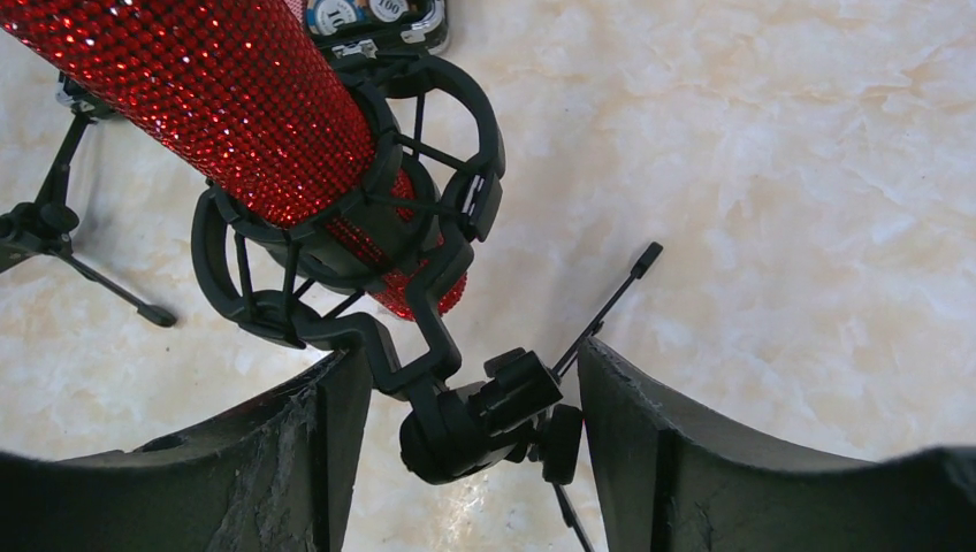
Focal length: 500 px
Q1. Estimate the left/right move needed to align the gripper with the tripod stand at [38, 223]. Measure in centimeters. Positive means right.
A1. -31.3

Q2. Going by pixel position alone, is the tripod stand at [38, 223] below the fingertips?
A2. no

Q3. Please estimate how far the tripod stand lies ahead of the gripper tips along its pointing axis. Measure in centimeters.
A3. 17.4

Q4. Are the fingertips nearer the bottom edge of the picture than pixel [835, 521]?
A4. no

